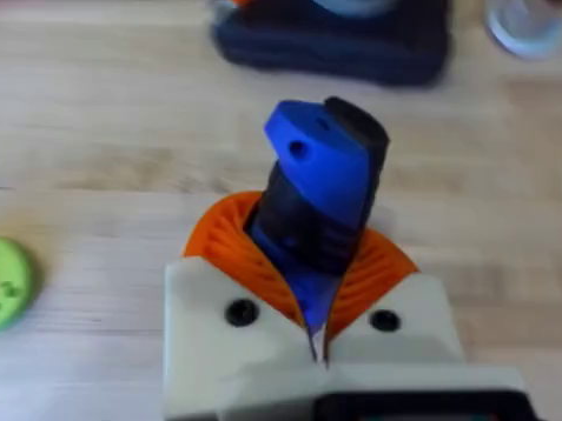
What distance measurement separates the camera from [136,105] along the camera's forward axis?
1.517ft

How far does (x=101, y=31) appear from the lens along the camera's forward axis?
480 millimetres

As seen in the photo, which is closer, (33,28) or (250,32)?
(250,32)

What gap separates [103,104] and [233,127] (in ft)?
0.454

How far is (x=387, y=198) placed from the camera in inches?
17.22

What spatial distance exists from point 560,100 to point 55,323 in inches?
22.36

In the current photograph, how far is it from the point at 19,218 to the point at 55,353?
13.6cm

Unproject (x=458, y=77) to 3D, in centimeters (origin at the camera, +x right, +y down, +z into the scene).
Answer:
(19.7, -14.9, 46.2)

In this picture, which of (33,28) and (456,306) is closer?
(456,306)

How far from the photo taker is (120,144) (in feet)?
1.491

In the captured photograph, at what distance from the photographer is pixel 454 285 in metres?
0.418

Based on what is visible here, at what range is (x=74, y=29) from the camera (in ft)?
1.578

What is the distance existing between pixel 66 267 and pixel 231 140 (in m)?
0.201

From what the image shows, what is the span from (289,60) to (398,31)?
0.362 ft

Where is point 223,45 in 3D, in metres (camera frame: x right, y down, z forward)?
(-0.056, -0.162, 0.423)

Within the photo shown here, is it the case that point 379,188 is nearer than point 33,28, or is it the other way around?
point 379,188

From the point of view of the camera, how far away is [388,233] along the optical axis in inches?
16.90

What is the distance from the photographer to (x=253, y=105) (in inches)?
18.11

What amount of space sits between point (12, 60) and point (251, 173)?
0.282 meters

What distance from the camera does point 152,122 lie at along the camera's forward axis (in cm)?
45.8

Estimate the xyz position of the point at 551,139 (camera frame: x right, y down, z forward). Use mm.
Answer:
(295, -78, 447)
